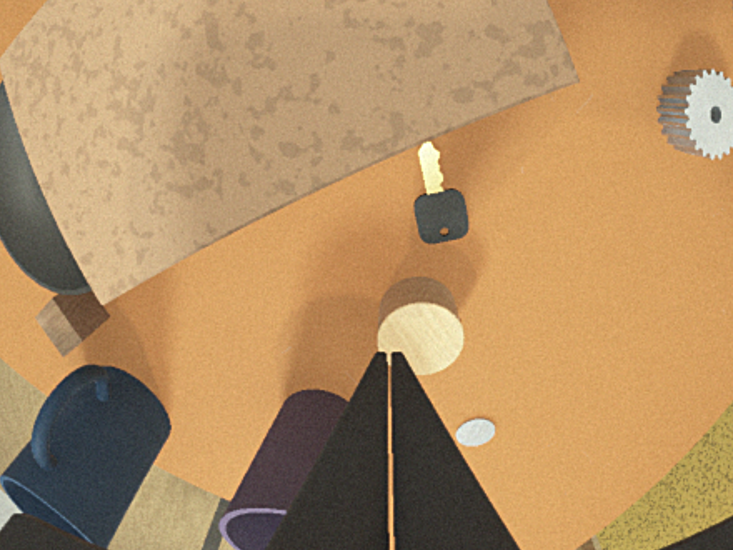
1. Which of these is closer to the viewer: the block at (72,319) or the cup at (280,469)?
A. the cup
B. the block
A. the cup
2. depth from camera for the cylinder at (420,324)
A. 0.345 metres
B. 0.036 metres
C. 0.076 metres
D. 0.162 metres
D. 0.162 metres
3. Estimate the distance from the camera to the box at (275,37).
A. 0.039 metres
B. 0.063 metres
B. 0.063 metres
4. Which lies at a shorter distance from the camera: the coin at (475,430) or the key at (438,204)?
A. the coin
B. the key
B. the key
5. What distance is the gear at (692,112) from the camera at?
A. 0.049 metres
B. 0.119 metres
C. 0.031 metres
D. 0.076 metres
B. 0.119 metres
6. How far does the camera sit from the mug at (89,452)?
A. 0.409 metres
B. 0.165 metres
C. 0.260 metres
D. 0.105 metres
B. 0.165 metres
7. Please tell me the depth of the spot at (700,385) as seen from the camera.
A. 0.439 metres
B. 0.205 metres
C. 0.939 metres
B. 0.205 metres
